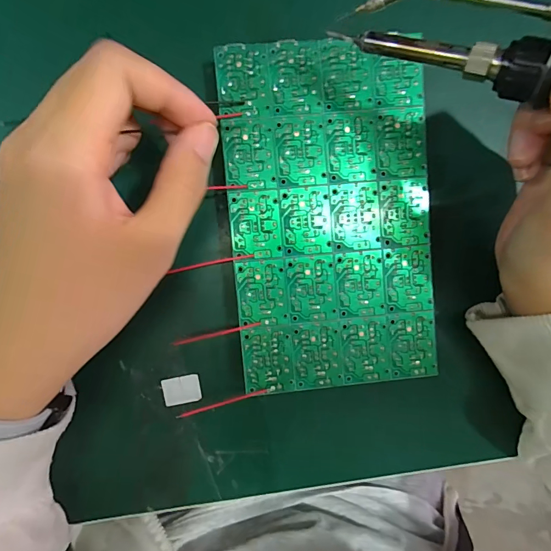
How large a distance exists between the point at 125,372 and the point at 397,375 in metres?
0.147

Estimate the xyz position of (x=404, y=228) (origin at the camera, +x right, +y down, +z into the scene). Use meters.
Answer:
(0.067, -0.024, 0.200)

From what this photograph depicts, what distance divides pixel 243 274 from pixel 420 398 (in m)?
0.130

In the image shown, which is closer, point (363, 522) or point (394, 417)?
point (394, 417)

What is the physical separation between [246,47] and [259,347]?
148 millimetres

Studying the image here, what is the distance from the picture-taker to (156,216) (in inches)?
5.66

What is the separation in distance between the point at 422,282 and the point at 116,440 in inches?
7.33

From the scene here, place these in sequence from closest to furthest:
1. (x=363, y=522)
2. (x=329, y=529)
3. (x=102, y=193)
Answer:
(x=102, y=193)
(x=329, y=529)
(x=363, y=522)

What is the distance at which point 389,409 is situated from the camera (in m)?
0.230

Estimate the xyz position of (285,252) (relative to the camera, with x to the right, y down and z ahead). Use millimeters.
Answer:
(5, -12, 197)

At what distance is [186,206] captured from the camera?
15.0cm

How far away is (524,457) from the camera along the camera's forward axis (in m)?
0.218

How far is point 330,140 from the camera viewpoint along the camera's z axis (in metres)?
0.193

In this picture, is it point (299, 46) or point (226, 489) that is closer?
point (299, 46)

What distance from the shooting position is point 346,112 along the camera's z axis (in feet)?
0.632

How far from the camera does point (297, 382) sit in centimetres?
20.1

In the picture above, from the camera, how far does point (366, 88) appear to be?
0.629 ft

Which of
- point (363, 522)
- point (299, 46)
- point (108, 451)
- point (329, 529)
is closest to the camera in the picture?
point (299, 46)

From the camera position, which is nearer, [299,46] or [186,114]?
[186,114]

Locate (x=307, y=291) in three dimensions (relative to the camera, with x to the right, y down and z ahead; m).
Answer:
(0.016, 0.008, 0.199)

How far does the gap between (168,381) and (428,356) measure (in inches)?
5.53

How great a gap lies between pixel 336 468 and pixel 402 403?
2.16 inches

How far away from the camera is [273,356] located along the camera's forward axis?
0.199m
